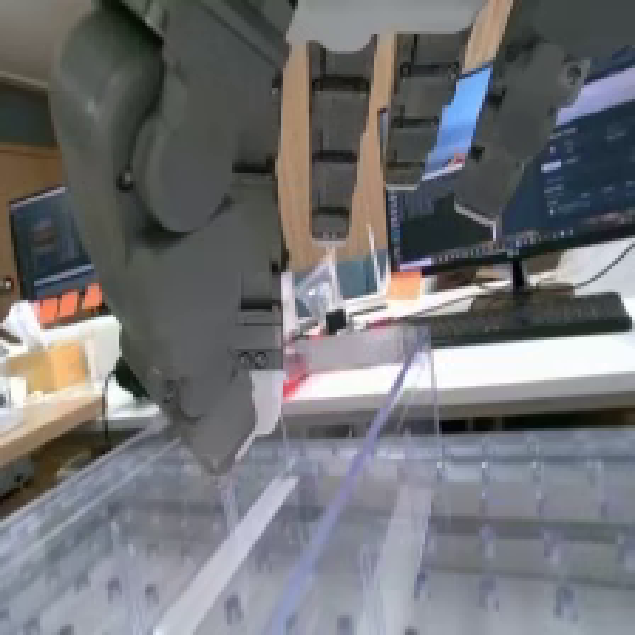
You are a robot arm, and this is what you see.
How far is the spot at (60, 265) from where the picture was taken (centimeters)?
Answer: Roughly 127.4 cm
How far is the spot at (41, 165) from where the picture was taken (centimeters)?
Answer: Roughly 335.0 cm
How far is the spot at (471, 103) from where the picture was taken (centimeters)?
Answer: Roughly 82.9 cm
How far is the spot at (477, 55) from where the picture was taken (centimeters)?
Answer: Roughly 219.7 cm
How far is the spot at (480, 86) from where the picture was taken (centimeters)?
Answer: Roughly 82.0 cm
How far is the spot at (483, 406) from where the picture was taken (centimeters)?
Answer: Roughly 49.6 cm
